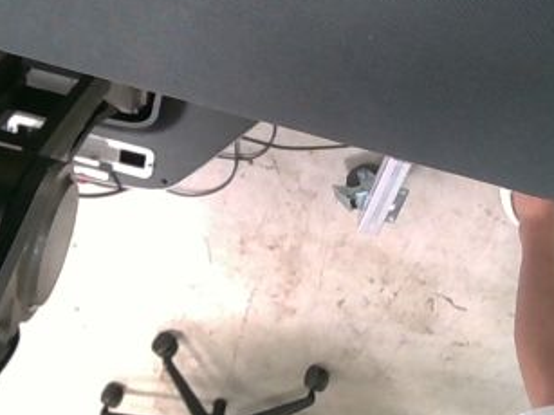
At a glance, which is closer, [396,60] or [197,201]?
[396,60]

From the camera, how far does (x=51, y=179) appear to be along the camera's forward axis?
510mm

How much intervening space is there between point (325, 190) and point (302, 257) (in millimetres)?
228

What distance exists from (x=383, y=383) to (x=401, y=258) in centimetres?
52.1

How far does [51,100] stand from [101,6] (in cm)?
62.3

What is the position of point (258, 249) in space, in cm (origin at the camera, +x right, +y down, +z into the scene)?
(-4.4, 9.8, 167.4)

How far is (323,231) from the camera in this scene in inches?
63.30

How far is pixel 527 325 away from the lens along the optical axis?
1.036 meters

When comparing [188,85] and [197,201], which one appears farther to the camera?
[197,201]

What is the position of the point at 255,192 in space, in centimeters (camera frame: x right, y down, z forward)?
(-4.8, -3.6, 154.2)

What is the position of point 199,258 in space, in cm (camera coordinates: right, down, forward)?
(-19.1, 12.3, 172.4)

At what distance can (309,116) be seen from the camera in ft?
0.676

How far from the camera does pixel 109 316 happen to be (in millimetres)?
1922

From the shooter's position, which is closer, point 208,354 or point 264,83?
point 264,83

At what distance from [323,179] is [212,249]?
0.362 meters

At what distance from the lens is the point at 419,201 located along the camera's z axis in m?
1.506

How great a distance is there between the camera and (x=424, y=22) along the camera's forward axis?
0.180 meters

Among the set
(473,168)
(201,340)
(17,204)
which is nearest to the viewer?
(473,168)

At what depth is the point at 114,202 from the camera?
5.288 feet

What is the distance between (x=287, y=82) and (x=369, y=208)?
47.06 inches

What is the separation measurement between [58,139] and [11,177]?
133 mm

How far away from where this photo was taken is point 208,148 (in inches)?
38.64

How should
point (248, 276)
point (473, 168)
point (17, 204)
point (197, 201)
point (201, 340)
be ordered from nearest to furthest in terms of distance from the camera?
point (473, 168) → point (17, 204) → point (197, 201) → point (248, 276) → point (201, 340)
